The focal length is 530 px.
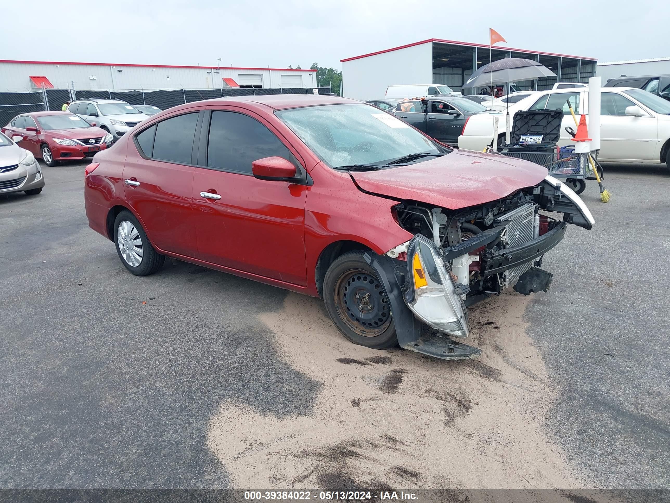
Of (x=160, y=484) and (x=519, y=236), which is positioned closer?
(x=160, y=484)

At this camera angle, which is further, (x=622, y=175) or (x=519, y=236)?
(x=622, y=175)

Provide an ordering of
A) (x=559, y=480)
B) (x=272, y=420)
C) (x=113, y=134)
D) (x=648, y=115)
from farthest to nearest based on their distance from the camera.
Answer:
(x=113, y=134) > (x=648, y=115) > (x=272, y=420) > (x=559, y=480)

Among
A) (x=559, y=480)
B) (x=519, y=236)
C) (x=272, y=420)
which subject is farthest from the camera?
(x=519, y=236)

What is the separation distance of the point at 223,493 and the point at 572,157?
24.6ft

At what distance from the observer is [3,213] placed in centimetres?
976

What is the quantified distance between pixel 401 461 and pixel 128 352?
7.78 feet

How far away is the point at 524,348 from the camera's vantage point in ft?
12.4

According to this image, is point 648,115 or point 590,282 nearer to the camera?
point 590,282

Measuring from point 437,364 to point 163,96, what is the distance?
30467 mm

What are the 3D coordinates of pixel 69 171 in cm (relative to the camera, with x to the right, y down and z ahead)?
(-740, -224, 1486)

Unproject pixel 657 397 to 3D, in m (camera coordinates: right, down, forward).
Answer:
(1.86, 0.85, 3.08)

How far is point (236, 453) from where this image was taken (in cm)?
280

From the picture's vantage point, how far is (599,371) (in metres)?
3.41

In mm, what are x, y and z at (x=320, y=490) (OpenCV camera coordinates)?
(-69, 1125, 2514)

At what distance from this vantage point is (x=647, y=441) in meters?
2.71

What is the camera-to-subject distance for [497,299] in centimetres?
465

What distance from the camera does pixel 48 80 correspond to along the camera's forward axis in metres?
36.5

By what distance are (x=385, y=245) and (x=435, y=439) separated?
3.99 feet

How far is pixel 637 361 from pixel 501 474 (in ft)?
5.13

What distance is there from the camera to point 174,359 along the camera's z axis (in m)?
3.90

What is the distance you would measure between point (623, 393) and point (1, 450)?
11.7ft

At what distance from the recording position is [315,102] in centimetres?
471
